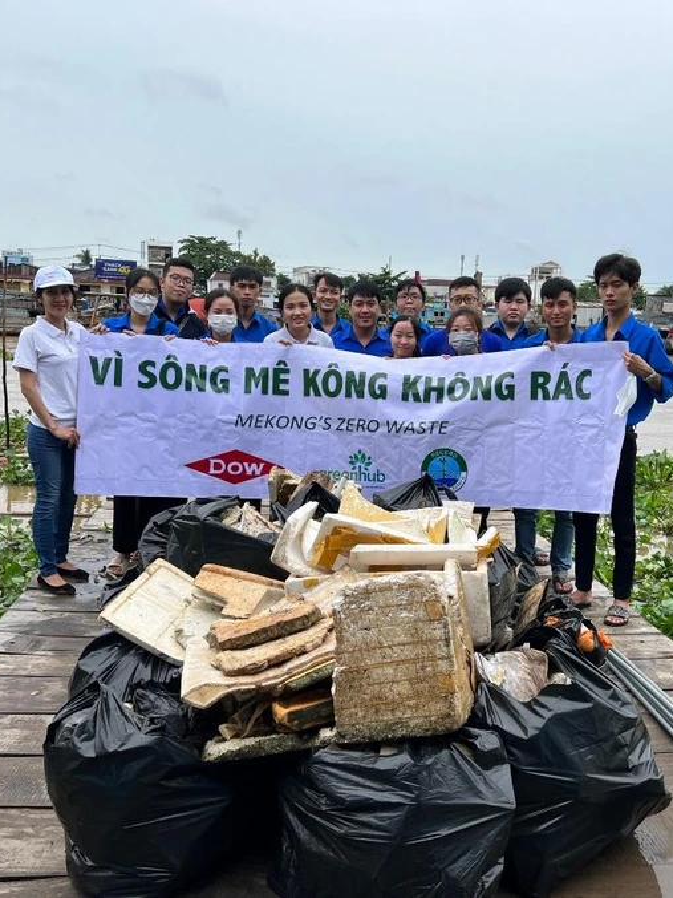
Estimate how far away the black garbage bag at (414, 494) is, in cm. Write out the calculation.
Edges: (372, 497), (457, 500)
True size ~ 40.1 cm
Size in the image = sqrt((457 - 372)**2 + (500 - 497)**2) = 85 px
Focal length ~ 790 px
Depth = focal length * true size / size in the image = 790 * 40.1 / 85 = 372.7 cm
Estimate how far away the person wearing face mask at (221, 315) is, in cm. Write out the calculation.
Edges: (222, 288), (221, 342)
True size ~ 33.8 cm
Size in the image = sqrt((222 - 221)**2 + (342 - 288)**2) = 54 px
Depth = focal length * true size / size in the image = 790 * 33.8 / 54 = 494.5 cm
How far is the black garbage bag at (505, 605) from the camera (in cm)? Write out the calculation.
Edges: (503, 545), (503, 649)
True size ~ 36.2 cm
Size in the image = 649 - 545 = 104 px
Depth = focal length * true size / size in the image = 790 * 36.2 / 104 = 275.0 cm
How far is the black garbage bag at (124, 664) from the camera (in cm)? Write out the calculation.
Edges: (70, 677), (180, 677)
True size ~ 34.3 cm
Size in the image = 180 - 70 = 110 px
Depth = focal length * true size / size in the image = 790 * 34.3 / 110 = 246.3 cm
